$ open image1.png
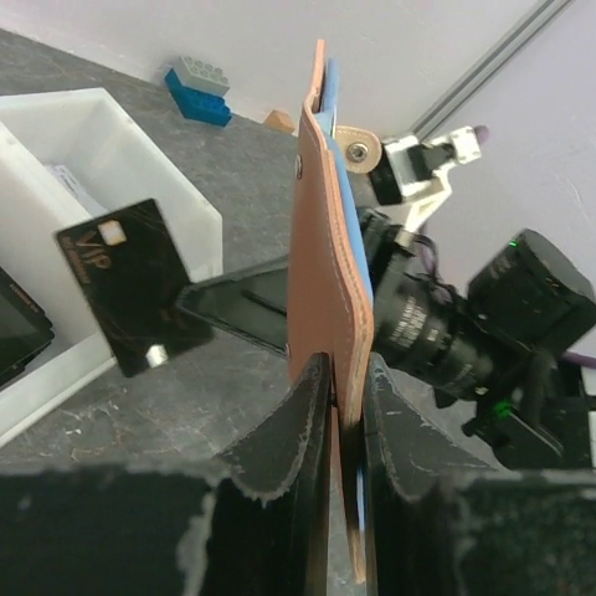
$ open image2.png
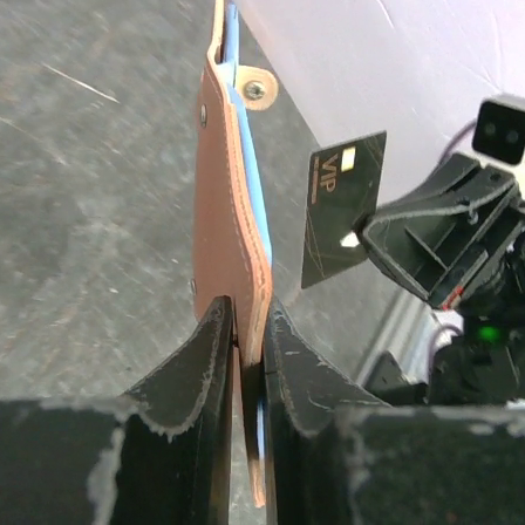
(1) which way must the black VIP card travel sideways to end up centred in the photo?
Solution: left
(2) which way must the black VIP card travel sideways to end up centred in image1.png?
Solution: right
